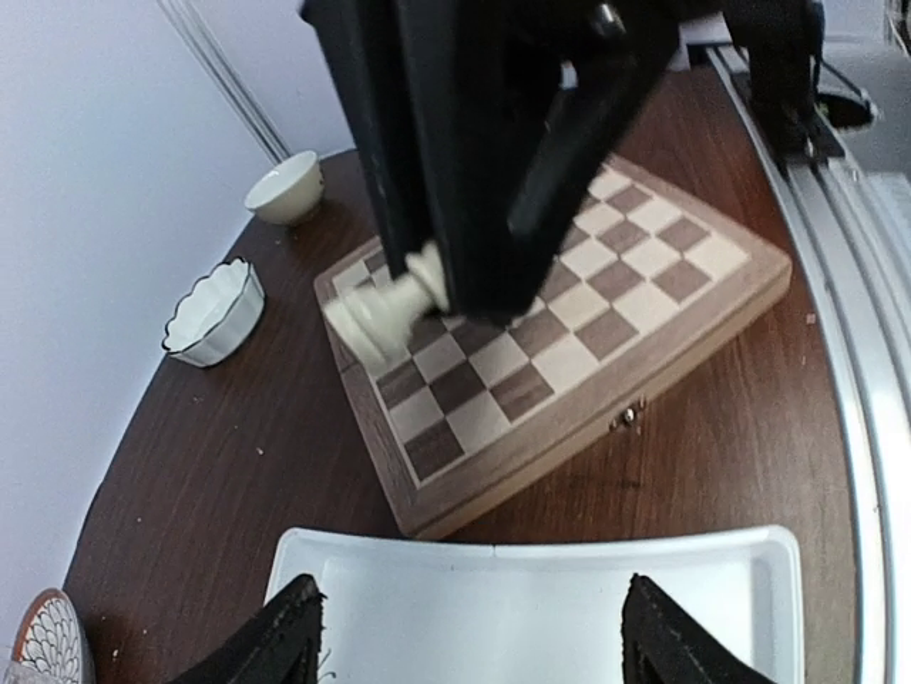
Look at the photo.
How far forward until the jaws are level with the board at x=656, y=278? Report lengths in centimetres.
Estimated 21.7 cm.

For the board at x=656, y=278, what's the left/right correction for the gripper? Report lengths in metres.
For the board at x=656, y=278: 0.115 m to the right.

